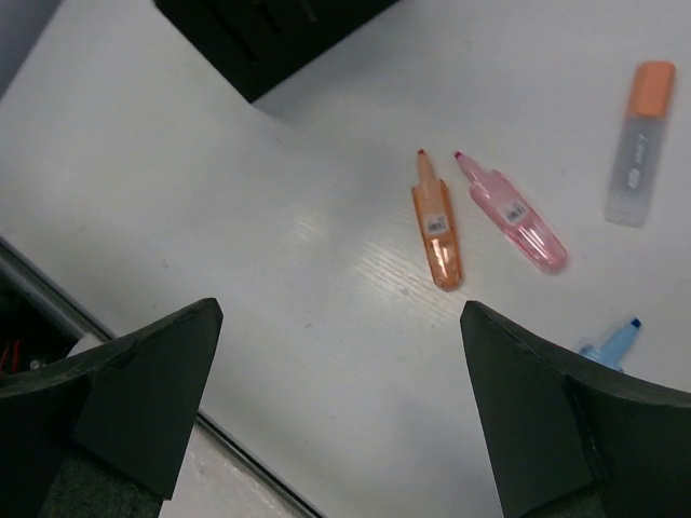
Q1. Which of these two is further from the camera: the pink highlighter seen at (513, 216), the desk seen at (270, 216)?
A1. The desk

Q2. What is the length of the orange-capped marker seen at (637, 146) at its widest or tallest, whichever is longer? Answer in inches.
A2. 4.6 inches

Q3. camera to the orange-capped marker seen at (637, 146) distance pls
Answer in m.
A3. 0.294 metres

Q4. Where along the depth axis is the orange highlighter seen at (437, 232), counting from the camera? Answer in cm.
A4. 31.3 centimetres

